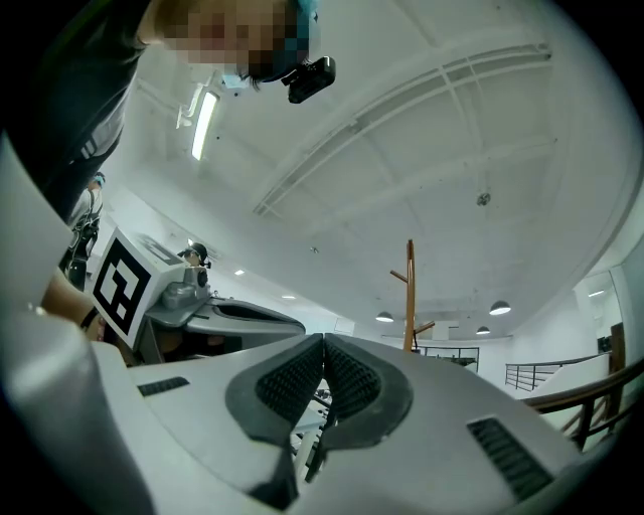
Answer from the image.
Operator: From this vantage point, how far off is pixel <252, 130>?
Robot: ~1.82m.
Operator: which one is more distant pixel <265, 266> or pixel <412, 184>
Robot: Pixel <265, 266>.
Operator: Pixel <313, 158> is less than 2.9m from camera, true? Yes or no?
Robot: Yes.
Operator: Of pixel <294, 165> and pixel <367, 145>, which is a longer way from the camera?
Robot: Pixel <294, 165>.
